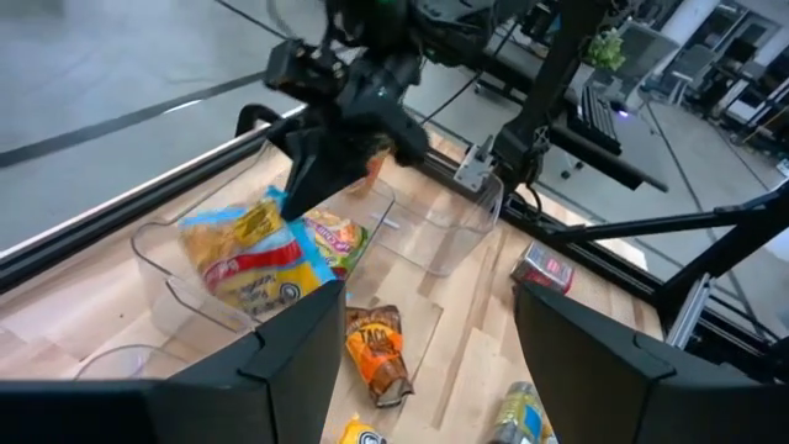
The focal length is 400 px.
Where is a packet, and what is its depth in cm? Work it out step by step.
Position in the image: (374, 337)
Edges: (368, 309), (387, 406)
Span in pixels = sqrt((387 - 368)^2 + (406 - 309)^2) = 99 px
Physical span: about 11.2 cm
Depth = focal length * physical span / span in pixels = 400 * 11.2 / 99 = 45.3 cm
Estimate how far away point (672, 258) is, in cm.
278.7
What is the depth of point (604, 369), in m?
0.069
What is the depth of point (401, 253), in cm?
57.5
